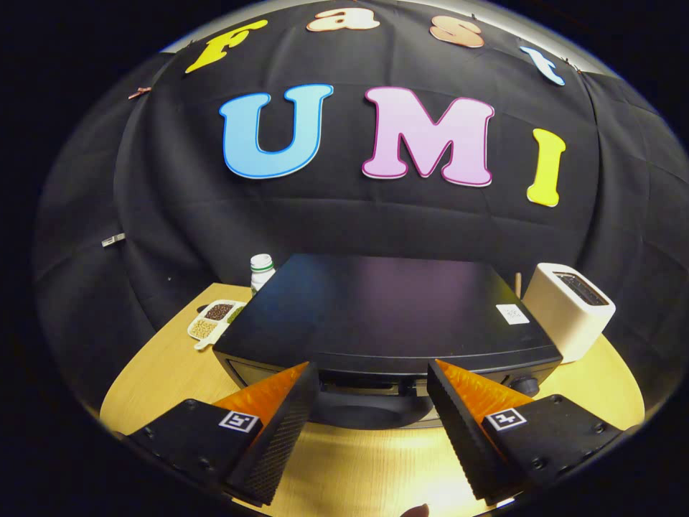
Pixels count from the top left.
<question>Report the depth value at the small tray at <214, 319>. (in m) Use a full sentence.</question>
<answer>Relative to the camera, the small tray at <214, 319> sits at a depth of 0.542 meters.</answer>
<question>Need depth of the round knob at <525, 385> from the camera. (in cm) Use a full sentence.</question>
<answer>Relative to the camera, the round knob at <525, 385> sits at a depth of 14.4 centimeters.</answer>
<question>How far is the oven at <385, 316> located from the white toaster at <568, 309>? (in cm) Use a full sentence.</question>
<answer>distance from the oven at <385, 316> to the white toaster at <568, 309> is roughly 35.9 centimeters</answer>
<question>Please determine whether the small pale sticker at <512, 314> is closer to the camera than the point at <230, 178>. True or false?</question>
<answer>True.</answer>
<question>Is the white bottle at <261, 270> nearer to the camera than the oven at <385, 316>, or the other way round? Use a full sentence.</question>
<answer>The oven at <385, 316> and the white bottle at <261, 270> differ in depth, and the closer of them is the oven.</answer>
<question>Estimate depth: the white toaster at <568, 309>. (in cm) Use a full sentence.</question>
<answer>Relative to the camera, the white toaster at <568, 309> sits at a depth of 26.8 centimeters.</answer>
